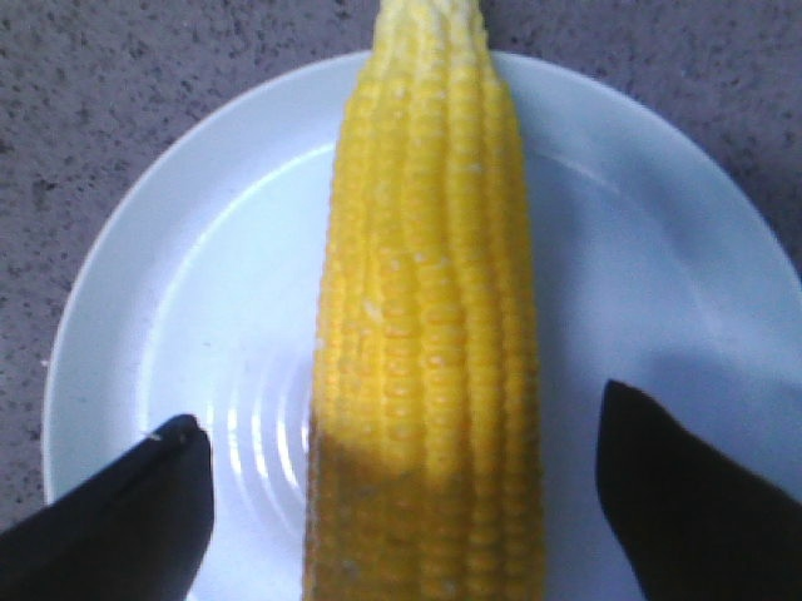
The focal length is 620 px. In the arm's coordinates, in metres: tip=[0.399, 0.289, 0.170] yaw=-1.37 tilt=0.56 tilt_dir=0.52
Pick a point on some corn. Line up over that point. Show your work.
Corn: pixel (424, 495)
Where the gripper would land: (412, 455)
Error right in the picture ≈ 0.003 m
Error up in the picture ≈ -0.007 m
Picture right, in the arm's axes = (cos(yaw), sin(yaw)) = (cos(-1.37), sin(-1.37)) = (0.199, -0.980)
Picture up, in the arm's axes = (-sin(yaw), cos(yaw)) = (0.980, 0.199)
Move = error right × picture right + error up × picture up = 0.003 × (0.199, -0.980) + (-0.007) × (0.980, 0.199) = (-0.006, -0.004) m
Target = tip + move = (0.399, 0.289) + (-0.006, -0.004) = (0.393, 0.285) m
Length of the move = √((-0.006)² + (-0.004)²) = 0.007 m
Lined up before moving (within 0.02 m)? 0.007 < 0.02, so yes
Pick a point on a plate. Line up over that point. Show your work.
Plate: pixel (669, 294)
Where the gripper would land: (412, 455)
Error right in the picture ≈ 0.056 m
Error up in the picture ≈ 0.033 m
Picture right, in the arm's axes = (cos(yaw), sin(yaw)) = (cos(-1.37), sin(-1.37)) = (0.199, -0.980)
Picture up, in the arm's axes = (-sin(yaw), cos(yaw)) = (0.980, 0.199)
Move = error right × picture right + error up × picture up = 0.056 × (0.199, -0.980) + 0.033 × (0.980, 0.199) = (0.043, -0.048) m
Target = tip + move = (0.399, 0.289) + (0.043, -0.048) = (0.442, 0.241) m
Length of the move = √(0.043² + (-0.048)²) = 0.064 m
Lined up before moving (within 0.02 m)? 0.064 ≥ 0.02, so no
